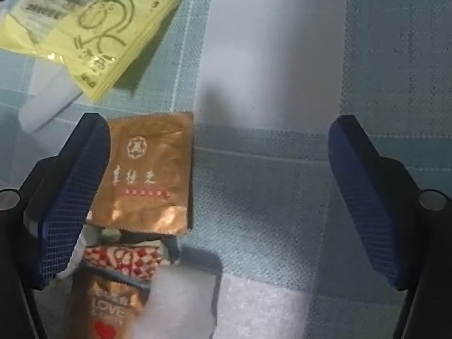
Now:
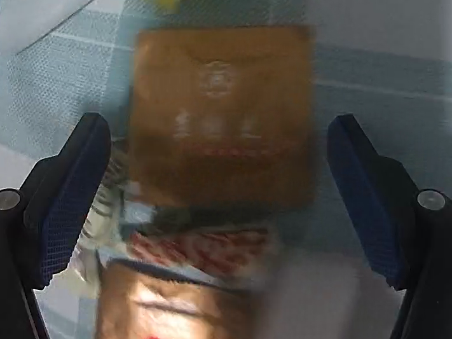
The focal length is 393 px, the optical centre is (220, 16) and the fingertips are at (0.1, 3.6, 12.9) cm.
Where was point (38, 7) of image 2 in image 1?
[45, 101]
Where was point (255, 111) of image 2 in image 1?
[157, 167]
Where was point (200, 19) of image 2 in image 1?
[131, 109]
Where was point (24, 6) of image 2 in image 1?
[38, 100]
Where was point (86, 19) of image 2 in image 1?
[73, 109]
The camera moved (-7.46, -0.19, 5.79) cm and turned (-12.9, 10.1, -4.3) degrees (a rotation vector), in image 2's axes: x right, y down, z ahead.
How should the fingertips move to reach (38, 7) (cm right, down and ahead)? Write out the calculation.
Match in image 1: (45, 101)
Lens distortion: too large to triangulate
Depth by eye ≈ 14.9 cm
Right of the camera ≈ -7.5 cm
Down from the camera ≈ -0.4 cm
From the fingertips = (right, down, depth) - fingertips = (-7.5, -0.4, 14.9) - (0.1, 3.6, 12.9) = (-7.6, -4.0, 2.0) cm
Is that point where the fingertips would close? no
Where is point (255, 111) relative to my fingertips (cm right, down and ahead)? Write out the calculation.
Match in image 1: (157, 167)
Lens distortion: large, but it mostly cancels out here
Without the rotation = (157, 167) rotated by (12.9, -10.1, 4.3) degrees = (81, 69)
Disparity in x = 81 - 255 = -174 px
Pixels from centre = 81 - 220 = -139 px
Depth = (focal length * move right - pixels from centre * move ahead) / disparity = (393 * (-7.46) - (-139) * 5.79) / (-174) = (-2931.78 - (-804.81)) / (-174) = -2126.97 / (-174) = 12.2 cm
Right of the camera = (x - centre x) * depth / focal length = (255 - 220) * 12.2 / 393 = 1.1 cm
Down from the camera = (y - centre y) * depth / focal length = (111 - 16) * 12.2 / 393 = 2.9 cm
From the fingertips = (right, down, depth) - fingertips = (1.1, 2.9, 12.2) - (0.1, 3.6, 12.9) = (1.0, -0.7, -0.7) cm
Is that point where the fingertips would close? yes
